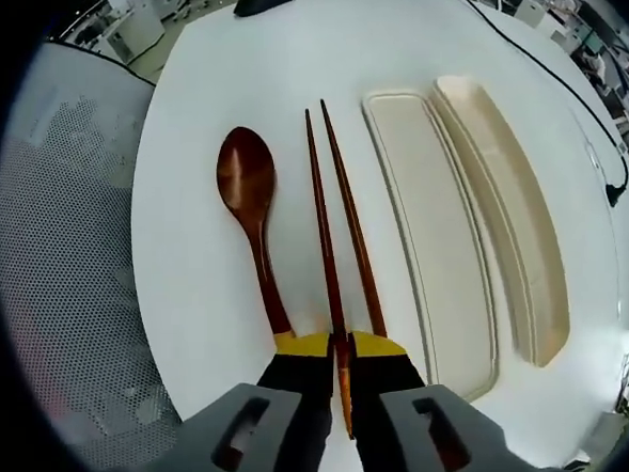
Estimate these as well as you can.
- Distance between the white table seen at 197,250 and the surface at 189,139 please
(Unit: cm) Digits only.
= 9.7
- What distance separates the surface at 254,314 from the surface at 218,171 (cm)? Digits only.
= 9.3
